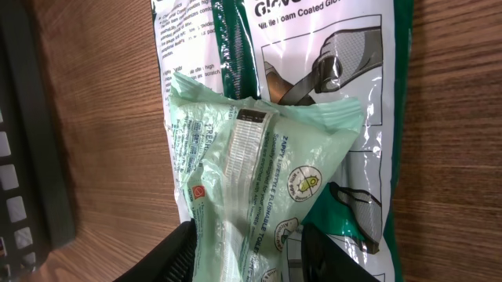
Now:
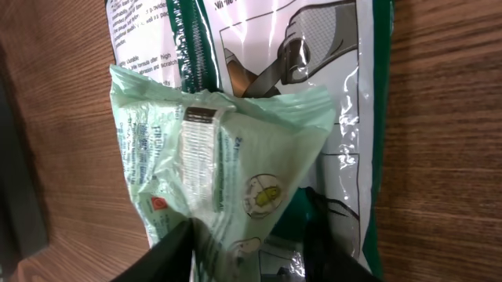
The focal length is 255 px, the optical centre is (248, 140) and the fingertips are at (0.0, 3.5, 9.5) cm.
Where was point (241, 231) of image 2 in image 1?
[282, 213]
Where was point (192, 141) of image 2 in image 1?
[242, 136]
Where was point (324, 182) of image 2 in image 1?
[351, 175]
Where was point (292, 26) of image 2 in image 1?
[326, 45]
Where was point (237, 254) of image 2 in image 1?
[283, 232]
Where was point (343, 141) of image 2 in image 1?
[368, 140]
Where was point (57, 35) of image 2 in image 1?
[101, 45]
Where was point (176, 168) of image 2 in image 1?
[222, 159]
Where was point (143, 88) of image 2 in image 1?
[196, 93]
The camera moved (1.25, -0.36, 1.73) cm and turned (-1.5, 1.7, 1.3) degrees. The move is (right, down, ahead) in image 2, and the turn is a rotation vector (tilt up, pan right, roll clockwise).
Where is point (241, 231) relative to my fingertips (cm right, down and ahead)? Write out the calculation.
In image 1: (282, 213)
Lens distortion: small
Corrected for the turn = (282, 213) rotated by (1.5, -1.7, -1.3) degrees = (276, 205)
Shift in x = 276 - 241 = 35 px
Pixels from centre = 276 - 248 = 28 px
Depth = (focal length × move right - pixels from centre × move ahead) / shift = (255 × 1.25 - 28 × 1.73) / 35 = (318.75 - 48.44) / 35 = 270.31 / 35 = 7.7 cm
Right of the camera = (x - centre x) × depth / focal length = (241 - 248) × 7.7 / 255 = -0.2 cm
Down from the camera = (y - centre y) × depth / focal length = (231 - 140) × 7.7 / 255 = 2.7 cm
Offset = (right, down, depth) - fingertips = (-0.2, 2.7, 7.7) - (0.0, 3.5, 9.5) = (-0.2, -0.8, -1.8) cm
Between the fingers? maybe
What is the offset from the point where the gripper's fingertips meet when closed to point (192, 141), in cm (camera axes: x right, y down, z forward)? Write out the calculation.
In image 1: (242, 136)
Lens distortion: small
Corrected for the turn = (242, 136) rotated by (1.5, -1.7, -1.3) degrees = (234, 130)
Shift in x = 234 - 192 = 42 px
Pixels from centre = 234 - 248 = -14 px
Depth = (focal length × move right - pixels from centre × move ahead) / shift = (255 × 1.25 - (-14) × 1.73) / 42 = (318.75 - (-24.22)) / 42 = 342.97 / 42 = 8.2 cm
Right of the camera = (x - centre x) × depth / focal length = (192 - 248) × 8.2 / 255 = -1.8 cm
Down from the camera = (y - centre y) × depth / focal length = (141 - 140) × 8.2 / 255 = 0.0 cm
Offset = (right, down, depth) - fingertips = (-1.8, 0.0, 8.2) - (0.0, 3.5, 9.5) = (-1.8, -3.5, -1.3) cm
Between the fingers? no
